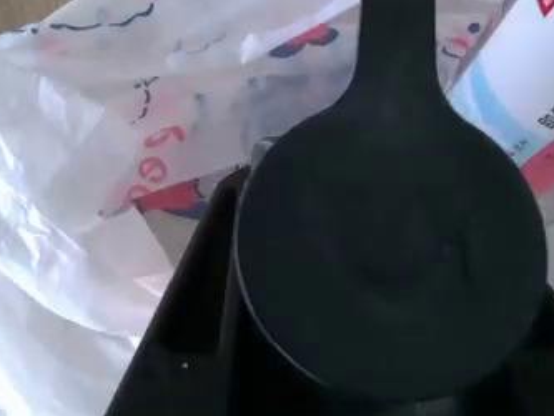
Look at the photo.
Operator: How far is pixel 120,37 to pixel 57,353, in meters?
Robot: 0.114 meters.
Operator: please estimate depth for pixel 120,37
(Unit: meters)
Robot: 0.198 meters.
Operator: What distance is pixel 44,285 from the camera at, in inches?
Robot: 5.4 inches.
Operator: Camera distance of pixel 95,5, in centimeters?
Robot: 19.7 centimeters.
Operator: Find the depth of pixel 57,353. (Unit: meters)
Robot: 0.153 meters.
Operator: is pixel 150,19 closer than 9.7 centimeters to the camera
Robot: No.
